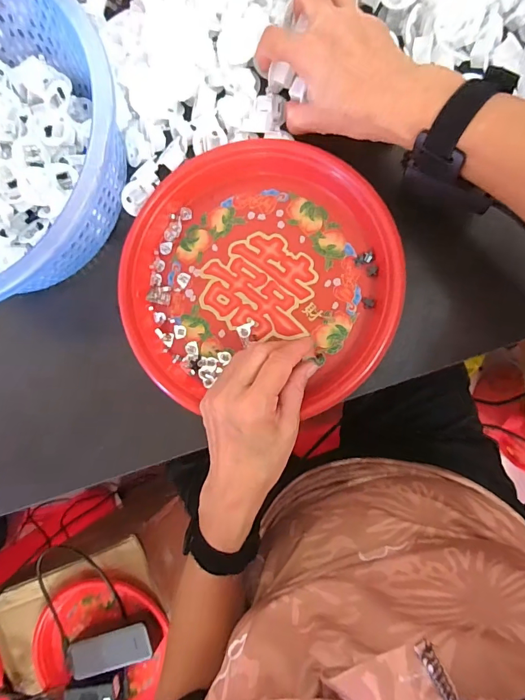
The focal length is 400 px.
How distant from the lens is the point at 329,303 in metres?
0.356

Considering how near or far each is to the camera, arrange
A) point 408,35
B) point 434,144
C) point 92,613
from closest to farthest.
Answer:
point 434,144
point 408,35
point 92,613

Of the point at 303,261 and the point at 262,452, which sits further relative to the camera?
the point at 303,261

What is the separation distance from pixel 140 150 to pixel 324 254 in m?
0.200

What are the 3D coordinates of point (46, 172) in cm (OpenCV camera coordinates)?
(-19.5, -16.0, 36.3)

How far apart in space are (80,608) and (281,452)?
1.905ft

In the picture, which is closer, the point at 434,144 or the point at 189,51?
the point at 434,144

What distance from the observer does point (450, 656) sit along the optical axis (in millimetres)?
218

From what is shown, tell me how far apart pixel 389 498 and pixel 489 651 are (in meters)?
0.151

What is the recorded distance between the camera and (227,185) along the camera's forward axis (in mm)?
374

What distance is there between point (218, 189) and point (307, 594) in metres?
0.345

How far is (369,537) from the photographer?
1.095 ft

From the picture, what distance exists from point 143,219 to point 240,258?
0.306ft

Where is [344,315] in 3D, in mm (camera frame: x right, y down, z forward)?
(72, -31, 354)

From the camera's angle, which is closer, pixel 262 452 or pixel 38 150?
pixel 262 452

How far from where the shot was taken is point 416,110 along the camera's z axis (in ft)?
0.866

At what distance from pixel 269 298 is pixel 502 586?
264mm

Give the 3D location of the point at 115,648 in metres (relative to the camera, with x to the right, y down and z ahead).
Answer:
(-0.218, 0.444, 0.597)

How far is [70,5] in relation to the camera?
289mm

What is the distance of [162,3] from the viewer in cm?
34.1

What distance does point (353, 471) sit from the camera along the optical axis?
42.4cm

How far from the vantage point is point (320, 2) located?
0.299 meters

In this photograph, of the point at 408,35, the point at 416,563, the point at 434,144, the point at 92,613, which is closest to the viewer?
the point at 434,144
